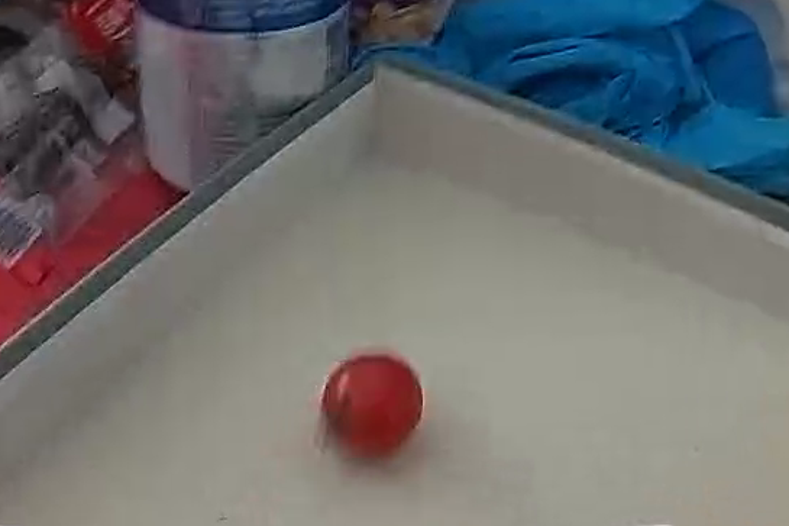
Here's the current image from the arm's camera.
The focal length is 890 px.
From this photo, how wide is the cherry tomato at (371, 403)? about 2.3 centimetres
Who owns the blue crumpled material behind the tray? Can't tell from the photo.
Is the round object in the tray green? No, it's red.
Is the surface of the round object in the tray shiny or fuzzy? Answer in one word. Shiny
